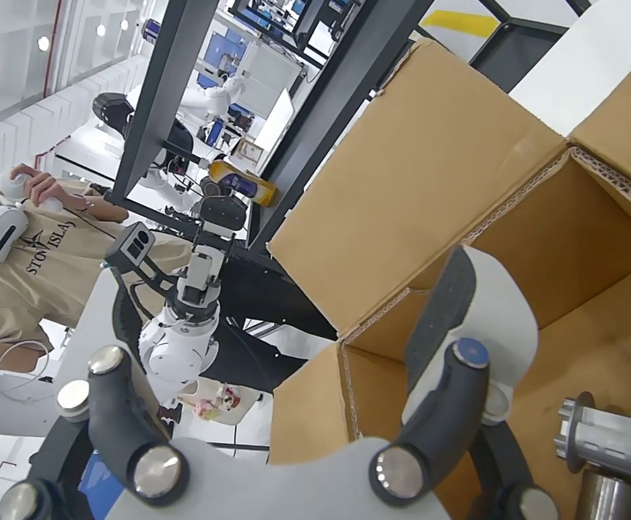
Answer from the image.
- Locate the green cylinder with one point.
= no green cylinder in view
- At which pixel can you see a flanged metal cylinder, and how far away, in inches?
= (619, 444), 8.0 inches
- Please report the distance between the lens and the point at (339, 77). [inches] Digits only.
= 28.3
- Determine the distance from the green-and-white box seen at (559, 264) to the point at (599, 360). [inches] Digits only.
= no green-and-white box in view
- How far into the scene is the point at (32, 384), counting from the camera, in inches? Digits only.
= 18.1
